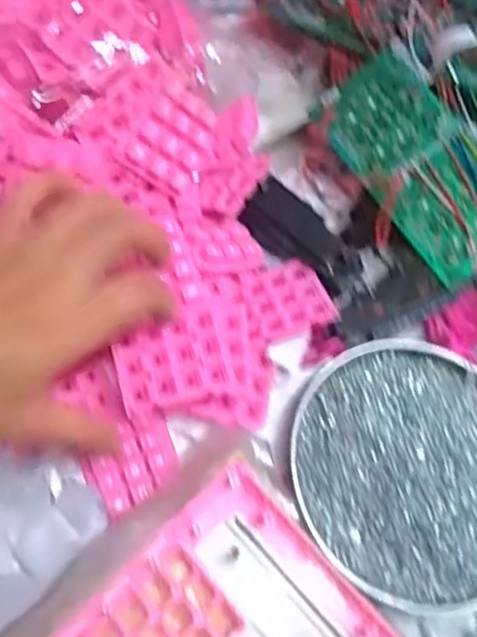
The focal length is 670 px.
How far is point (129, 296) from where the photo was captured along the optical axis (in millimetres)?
309

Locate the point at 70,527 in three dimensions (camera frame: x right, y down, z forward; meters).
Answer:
(-0.089, 0.108, 0.366)

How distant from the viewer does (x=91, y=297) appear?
0.304m

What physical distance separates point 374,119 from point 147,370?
21.3 cm

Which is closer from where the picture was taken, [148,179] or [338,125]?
[148,179]

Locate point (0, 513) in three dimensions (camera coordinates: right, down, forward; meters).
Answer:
(-0.127, 0.103, 0.369)

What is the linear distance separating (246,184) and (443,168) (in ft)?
0.401

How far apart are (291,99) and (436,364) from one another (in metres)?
0.205

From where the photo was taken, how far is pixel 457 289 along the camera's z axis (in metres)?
0.399

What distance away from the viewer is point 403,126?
1.359 feet

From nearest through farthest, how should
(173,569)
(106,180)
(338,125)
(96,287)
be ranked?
(96,287) → (173,569) → (106,180) → (338,125)

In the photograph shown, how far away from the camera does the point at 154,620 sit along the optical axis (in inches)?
13.03

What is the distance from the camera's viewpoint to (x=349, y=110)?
1.390 feet

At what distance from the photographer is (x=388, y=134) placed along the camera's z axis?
417 millimetres

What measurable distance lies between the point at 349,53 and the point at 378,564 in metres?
0.313

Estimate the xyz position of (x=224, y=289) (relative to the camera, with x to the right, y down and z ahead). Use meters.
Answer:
(-0.008, -0.019, 0.412)

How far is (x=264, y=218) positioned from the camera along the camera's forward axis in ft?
1.437

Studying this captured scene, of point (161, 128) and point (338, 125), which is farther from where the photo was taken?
point (338, 125)

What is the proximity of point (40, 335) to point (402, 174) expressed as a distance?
240 millimetres

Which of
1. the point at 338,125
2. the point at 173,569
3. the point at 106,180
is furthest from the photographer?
the point at 338,125

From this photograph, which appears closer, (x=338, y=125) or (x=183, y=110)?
(x=183, y=110)

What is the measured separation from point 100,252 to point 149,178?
8.3 cm

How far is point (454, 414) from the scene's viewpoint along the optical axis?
1.268 ft
